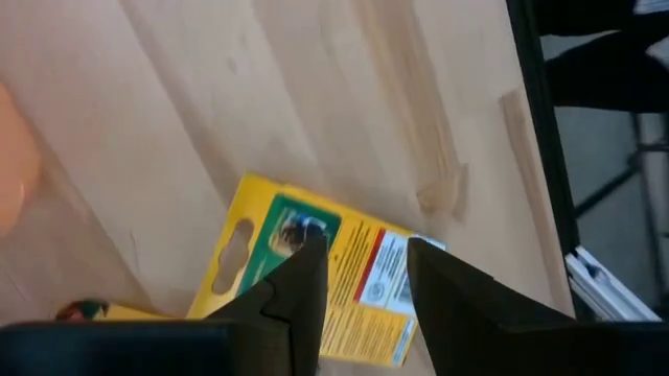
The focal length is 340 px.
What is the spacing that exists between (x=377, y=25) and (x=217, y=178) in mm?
104

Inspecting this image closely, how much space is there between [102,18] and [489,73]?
18.8 cm

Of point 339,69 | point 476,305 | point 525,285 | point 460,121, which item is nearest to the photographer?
point 476,305

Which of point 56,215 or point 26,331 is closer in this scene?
point 26,331

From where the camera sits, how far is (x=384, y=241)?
0.161 metres

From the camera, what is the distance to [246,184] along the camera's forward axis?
14.0 centimetres

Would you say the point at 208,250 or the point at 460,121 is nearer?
the point at 208,250

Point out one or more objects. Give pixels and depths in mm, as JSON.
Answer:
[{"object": "flat yellow-and-green crayon box", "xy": [351, 274], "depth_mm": 156}]

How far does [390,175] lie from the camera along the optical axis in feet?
0.579

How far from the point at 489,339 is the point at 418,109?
0.455ft

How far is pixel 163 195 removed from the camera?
136 mm

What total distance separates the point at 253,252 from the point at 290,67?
82 mm

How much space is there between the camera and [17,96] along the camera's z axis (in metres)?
0.115

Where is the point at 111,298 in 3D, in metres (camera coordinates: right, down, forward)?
(-0.090, 0.042, 0.133)

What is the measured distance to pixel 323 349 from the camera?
0.157m

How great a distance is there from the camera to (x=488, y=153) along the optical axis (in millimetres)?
201

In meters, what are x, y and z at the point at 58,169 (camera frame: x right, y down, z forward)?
(-0.101, -0.008, 0.122)

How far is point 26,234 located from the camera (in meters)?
0.120
